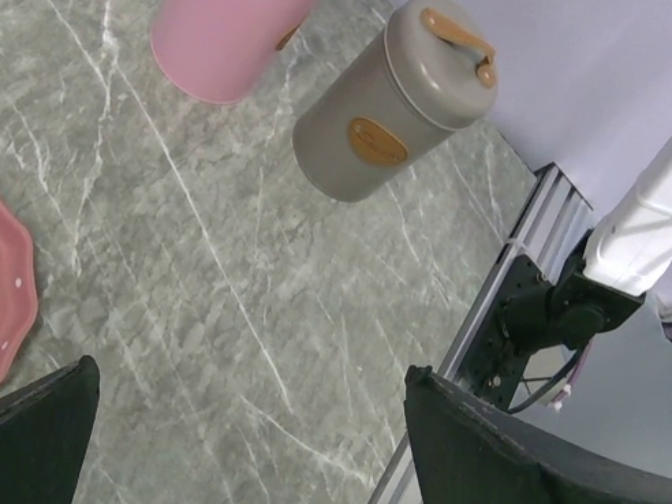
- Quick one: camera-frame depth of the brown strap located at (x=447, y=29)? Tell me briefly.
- Somewhere near 40.1 centimeters.
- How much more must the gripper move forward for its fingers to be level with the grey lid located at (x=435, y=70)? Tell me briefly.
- Roughly 30.9 centimeters ahead of the tips.
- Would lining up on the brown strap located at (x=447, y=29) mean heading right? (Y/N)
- Y.
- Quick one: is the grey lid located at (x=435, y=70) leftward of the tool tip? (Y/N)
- N.
